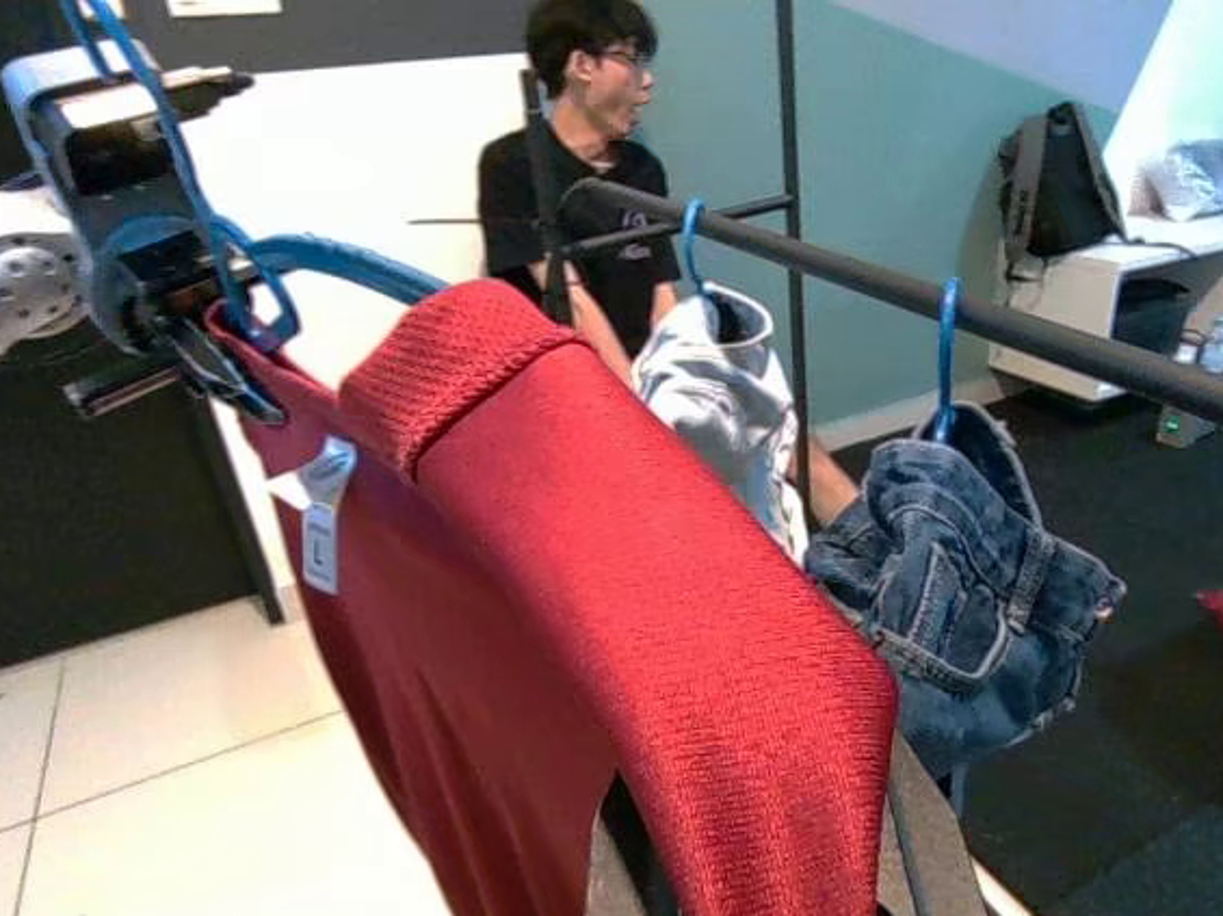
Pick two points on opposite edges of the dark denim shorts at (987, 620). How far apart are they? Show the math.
Physical span ≈ 16.6 cm
Edge pixels: (873, 456), (1053, 716)
Apparent span = sqrt((1053 - 873)^2 + (716 - 456)^2) = 316 px
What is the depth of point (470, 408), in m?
0.112
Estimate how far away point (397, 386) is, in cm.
11.7
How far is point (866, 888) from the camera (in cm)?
6.7
